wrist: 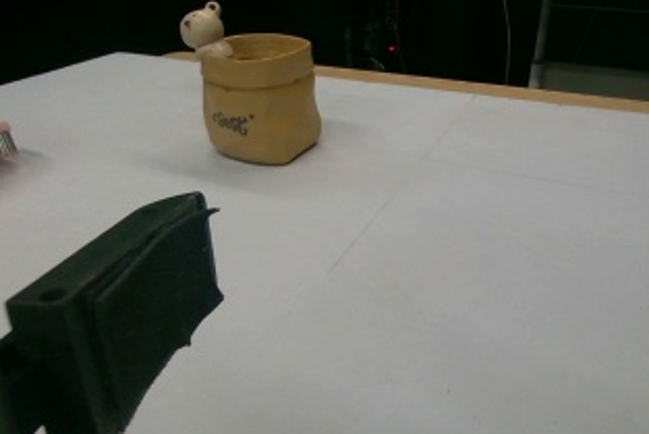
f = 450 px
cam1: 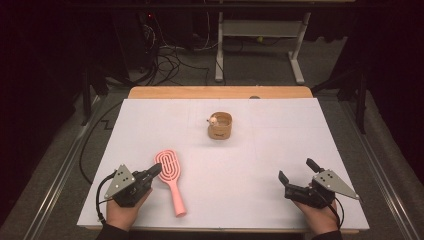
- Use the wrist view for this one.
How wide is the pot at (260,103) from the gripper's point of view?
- Approximately 77 mm
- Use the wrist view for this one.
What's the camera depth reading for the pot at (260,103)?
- Approximately 298 mm
